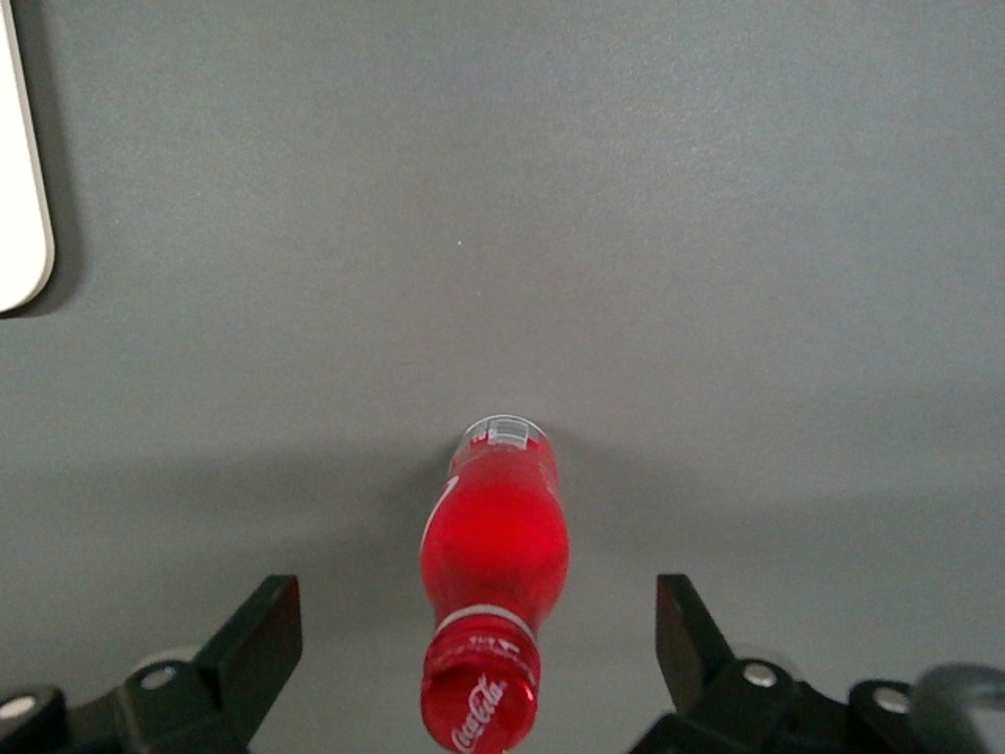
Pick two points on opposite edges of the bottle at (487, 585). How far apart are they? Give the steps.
Real size ≈ 4.2 cm
Endpoints: (424, 585), (562, 585)
Apparent size = 562 − 424 = 138 px
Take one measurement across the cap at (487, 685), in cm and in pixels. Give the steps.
Real size ≈ 2.4 cm
Endpoints: (425, 680), (536, 689)
Apparent size = √((536 − 425)² + (689 − 680)²) = 111 px
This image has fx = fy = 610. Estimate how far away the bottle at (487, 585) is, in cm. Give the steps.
Depth = focal length × real size ÷ apparent size = 610 × 4.2 ÷ 138 = 18.6 cm
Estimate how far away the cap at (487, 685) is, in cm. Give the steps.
Depth = focal length × real size ÷ apparent size = 610 × 2.4 ÷ 111 = 13.2 cm
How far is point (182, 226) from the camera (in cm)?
29.7
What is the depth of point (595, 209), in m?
0.300
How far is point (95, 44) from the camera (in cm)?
28.3
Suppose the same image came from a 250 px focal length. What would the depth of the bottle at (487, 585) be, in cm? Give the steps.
Depth = focal length × real size ÷ apparent size = 250 × 4.2 ÷ 138 = 7.6 cm
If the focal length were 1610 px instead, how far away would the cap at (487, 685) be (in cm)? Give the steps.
Depth = focal length × real size ÷ apparent size = 1610 × 2.4 ÷ 111 = 34.8 cm
